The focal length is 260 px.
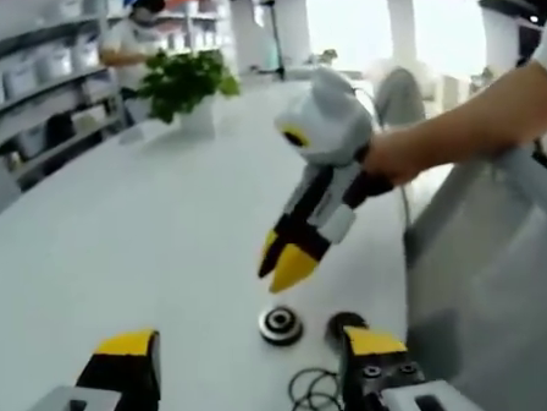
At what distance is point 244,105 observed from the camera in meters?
1.160

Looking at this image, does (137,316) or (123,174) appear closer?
(137,316)

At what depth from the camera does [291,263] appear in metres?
0.216

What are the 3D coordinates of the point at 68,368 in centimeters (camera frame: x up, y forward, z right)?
(-19.1, 18.5, -23.1)

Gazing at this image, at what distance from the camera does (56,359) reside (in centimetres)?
19.1

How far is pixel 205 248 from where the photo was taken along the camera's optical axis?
14.15 inches

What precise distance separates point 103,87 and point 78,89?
0.305 meters

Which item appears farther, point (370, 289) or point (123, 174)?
point (123, 174)

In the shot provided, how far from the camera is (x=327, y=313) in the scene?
257 millimetres

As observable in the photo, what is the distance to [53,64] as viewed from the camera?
1.258m

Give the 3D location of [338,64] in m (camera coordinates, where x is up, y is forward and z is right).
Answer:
(2.451, 3.979, 1.200)

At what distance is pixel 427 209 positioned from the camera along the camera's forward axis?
324mm

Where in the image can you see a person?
[132, 32]

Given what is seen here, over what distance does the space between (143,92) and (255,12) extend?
57.72 inches

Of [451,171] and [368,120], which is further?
[451,171]

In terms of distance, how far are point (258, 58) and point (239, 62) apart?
38.2cm

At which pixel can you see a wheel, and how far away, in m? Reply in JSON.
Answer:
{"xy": [281, 325], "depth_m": 0.227}

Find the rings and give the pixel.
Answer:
(315,400)

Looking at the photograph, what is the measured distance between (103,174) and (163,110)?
0.921 feet

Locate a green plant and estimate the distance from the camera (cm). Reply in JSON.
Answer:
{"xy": [187, 81], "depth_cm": 71.0}

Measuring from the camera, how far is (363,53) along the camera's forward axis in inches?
154.60
